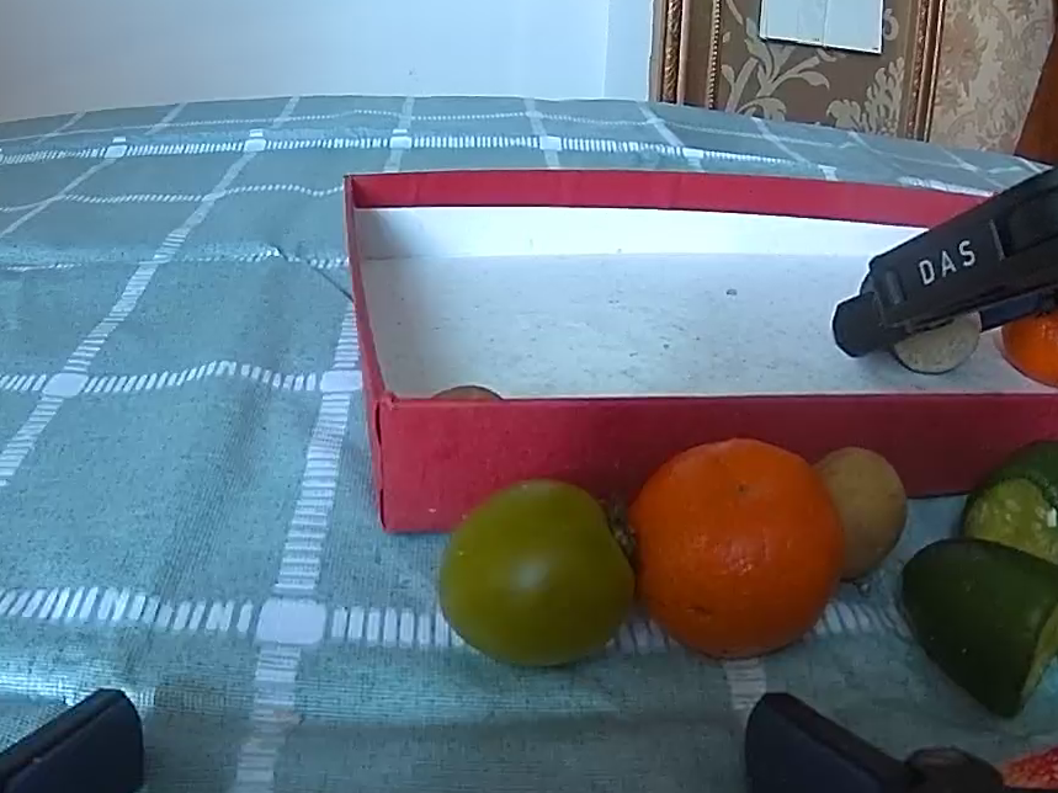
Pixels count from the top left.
To slide the brown fruit at (x=862, y=496) toward the centre of the photo, which side of it should I push, right or left?
Answer:
right
In a horizontally flipped print of this photo, which half, right or left, should you tell a friend to check for the brown fruit at (x=862, y=496)?
Answer:
left
